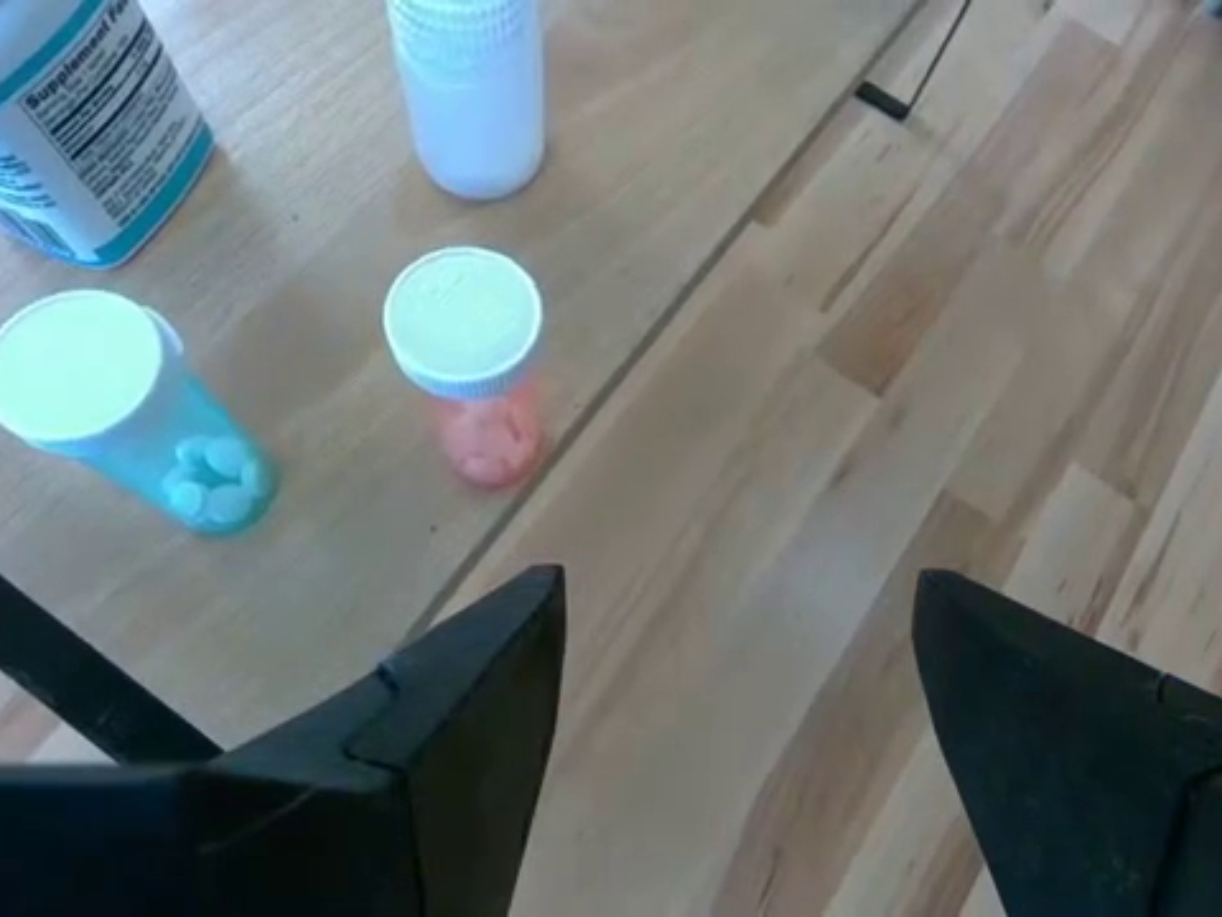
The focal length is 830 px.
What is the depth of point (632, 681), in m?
0.328
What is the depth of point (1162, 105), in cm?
46.8
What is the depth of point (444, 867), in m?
0.065
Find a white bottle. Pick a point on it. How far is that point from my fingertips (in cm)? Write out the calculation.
Where the fingertips would meet: at (756, 609), depth ≈ 11.0 cm
White bottle: at (467, 42), depth ≈ 17.4 cm
Ahead = object depth - fingertip depth = 17.4 - 11.0 = 6.4 cm
Right of the fingertips ≈ -5.5 cm
Down from the fingertips ≈ -10.9 cm
Total distance = √(ahead² + right² + down²) = √(6.4² + (-5.5)² + (-10.9)²) = 13.8 cm
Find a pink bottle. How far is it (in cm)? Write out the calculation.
Location: (462, 296)
Opposite edges: (404, 369), (531, 367)
Span in the image = √((531 - 404)² + (369 - 367)²) = 127 px
Physical span ≈ 2.1 cm
Distance = focal length · physical span / span in the image = 830 · 2.1 / 127 = 13.7 cm
